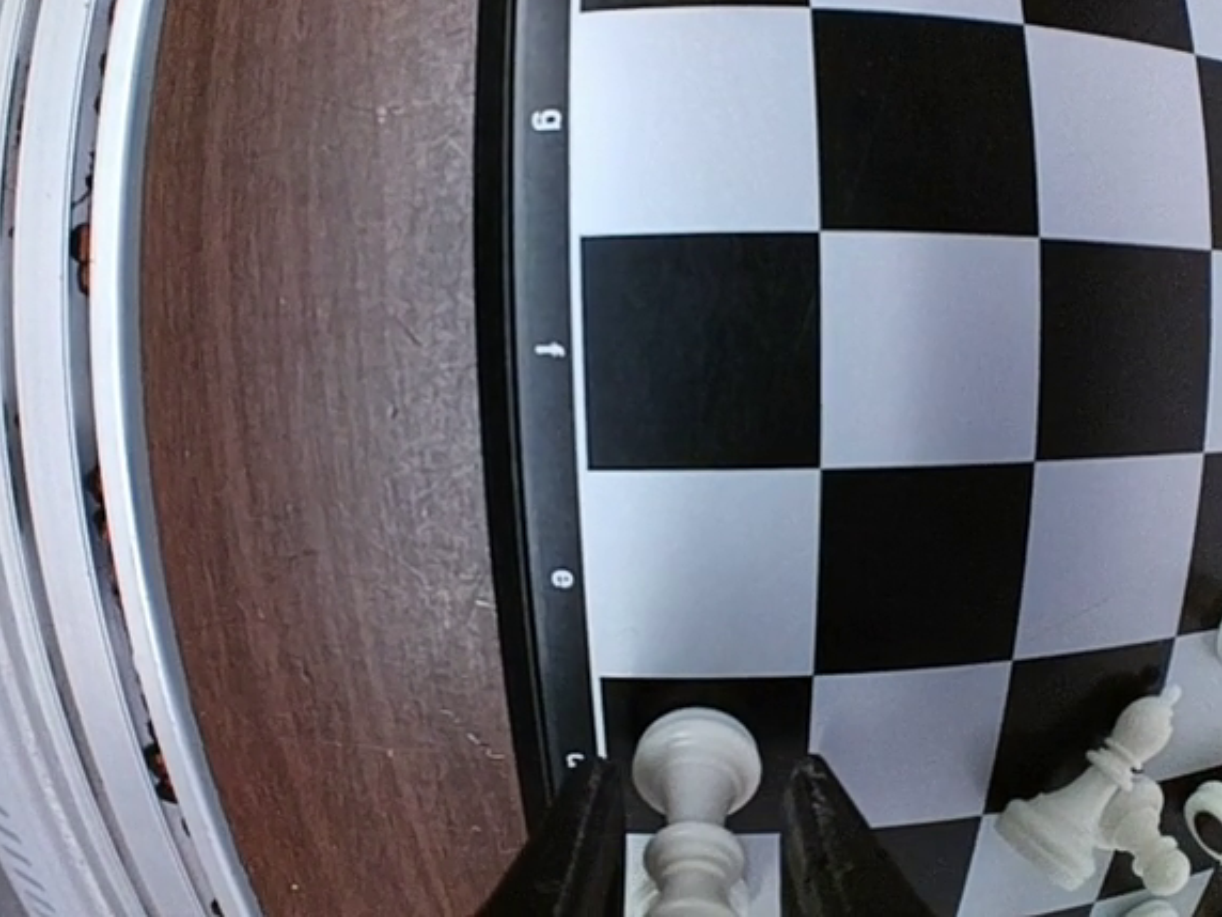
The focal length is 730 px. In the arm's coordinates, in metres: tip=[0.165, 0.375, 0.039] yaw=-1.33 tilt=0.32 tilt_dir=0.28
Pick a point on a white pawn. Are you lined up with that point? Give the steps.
White pawn: pixel (697, 764)
Where the gripper would land: (701, 787)
Offset right in the picture ≈ -0.001 m
Offset up in the picture ≈ 0.003 m
Picture right, in the arm's axes = (cos(yaw), sin(yaw)) = (cos(-1.33), sin(-1.33)) = (0.238, -0.971)
Picture up, in the arm's axes = (-sin(yaw), cos(yaw)) = (0.971, 0.238)
Move = offset right * picture right + offset up * picture up = -0.001 * (0.238, -0.971) + 0.003 * (0.971, 0.238) = (0.003, 0.002) m
Goal = tip + move = (0.165, 0.375) + (0.003, 0.002) = (0.168, 0.377) m
Distance to move = sqrt(0.003^2 + 0.002^2) = 0.004 m
Lined up (within 0.02 m)? 0.004 < 0.02, so yes
